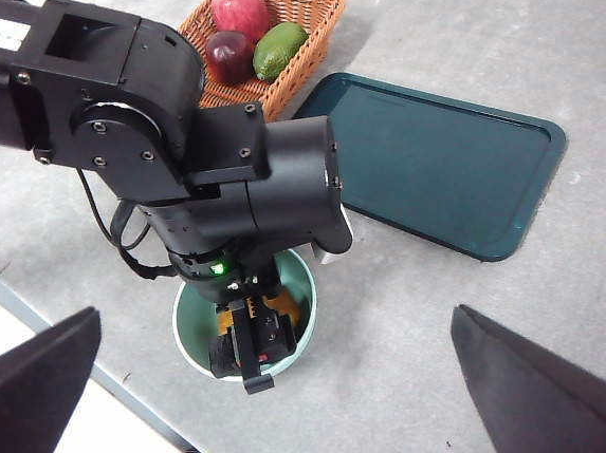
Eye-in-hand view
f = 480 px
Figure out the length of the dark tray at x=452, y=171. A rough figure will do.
around 0.27 m
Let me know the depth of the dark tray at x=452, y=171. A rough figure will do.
around 0.46 m
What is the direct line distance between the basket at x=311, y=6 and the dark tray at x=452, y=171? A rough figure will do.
around 0.27 m
